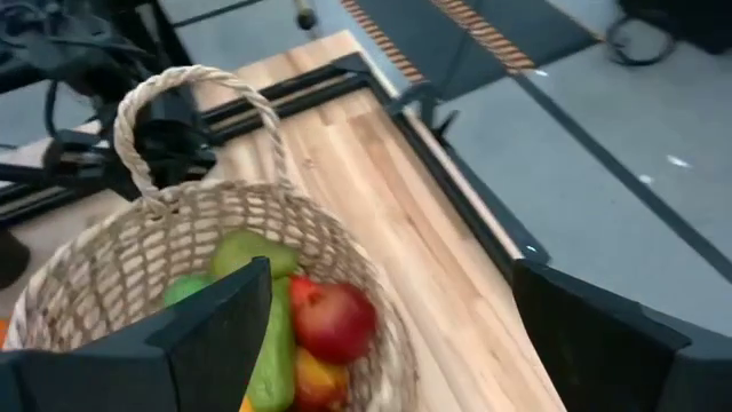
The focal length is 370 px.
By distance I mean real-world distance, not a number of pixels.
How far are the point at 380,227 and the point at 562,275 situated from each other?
1.468 ft

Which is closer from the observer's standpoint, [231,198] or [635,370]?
[635,370]

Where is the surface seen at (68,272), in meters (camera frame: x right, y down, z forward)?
(-0.236, 0.052, 0.294)

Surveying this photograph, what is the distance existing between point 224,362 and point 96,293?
15.26 inches

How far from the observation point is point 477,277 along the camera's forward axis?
0.487 metres

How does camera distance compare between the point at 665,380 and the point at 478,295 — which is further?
the point at 478,295

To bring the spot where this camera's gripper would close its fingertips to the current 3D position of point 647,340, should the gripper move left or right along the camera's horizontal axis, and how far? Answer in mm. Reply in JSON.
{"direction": "right", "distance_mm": 38}

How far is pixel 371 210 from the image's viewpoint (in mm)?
554

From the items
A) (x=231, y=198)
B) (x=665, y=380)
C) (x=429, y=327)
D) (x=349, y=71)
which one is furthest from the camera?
(x=349, y=71)

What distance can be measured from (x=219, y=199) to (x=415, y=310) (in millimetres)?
273

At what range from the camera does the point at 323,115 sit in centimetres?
66.1

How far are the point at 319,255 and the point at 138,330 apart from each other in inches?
13.45

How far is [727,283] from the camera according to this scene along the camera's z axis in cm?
128.0

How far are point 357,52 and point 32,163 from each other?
2.034 ft

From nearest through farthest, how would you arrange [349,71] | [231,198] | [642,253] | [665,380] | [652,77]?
[665,380]
[231,198]
[349,71]
[642,253]
[652,77]

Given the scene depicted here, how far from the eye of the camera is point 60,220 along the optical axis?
0.595 m

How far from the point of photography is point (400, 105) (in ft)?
2.055

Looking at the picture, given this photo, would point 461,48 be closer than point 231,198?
No

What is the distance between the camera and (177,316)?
0.068 meters

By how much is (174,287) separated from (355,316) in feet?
0.735

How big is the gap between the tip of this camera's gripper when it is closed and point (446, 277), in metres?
0.402

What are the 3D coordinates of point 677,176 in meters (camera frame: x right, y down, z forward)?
(1.300, -0.129, 1.515)

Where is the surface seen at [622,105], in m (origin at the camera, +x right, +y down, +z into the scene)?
(1.231, -0.483, 1.738)

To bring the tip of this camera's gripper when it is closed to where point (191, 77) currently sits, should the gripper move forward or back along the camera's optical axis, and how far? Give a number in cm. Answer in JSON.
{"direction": "forward", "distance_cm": 15.7}

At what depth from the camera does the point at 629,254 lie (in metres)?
1.360

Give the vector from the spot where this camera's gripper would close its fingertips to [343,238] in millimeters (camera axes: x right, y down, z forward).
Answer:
(-28, 9, 224)

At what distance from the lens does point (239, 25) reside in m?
2.204
